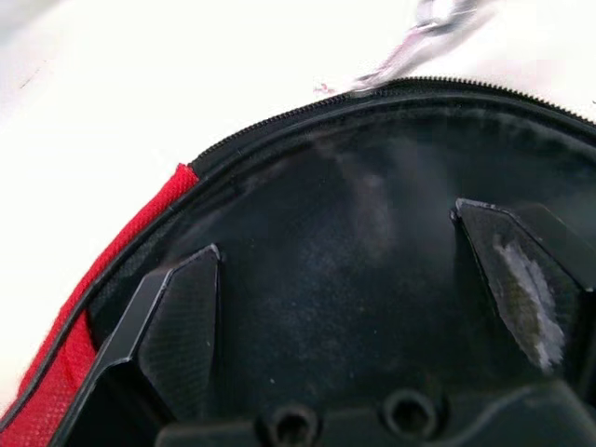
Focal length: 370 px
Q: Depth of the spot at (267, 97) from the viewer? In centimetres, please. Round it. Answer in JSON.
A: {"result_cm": 14}
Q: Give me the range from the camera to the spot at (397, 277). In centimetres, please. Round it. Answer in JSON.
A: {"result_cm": 9}
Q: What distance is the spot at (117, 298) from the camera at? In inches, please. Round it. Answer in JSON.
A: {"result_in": 4}
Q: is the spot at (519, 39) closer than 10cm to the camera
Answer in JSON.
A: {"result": false}
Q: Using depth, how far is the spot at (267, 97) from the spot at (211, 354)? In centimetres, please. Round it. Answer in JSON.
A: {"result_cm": 9}
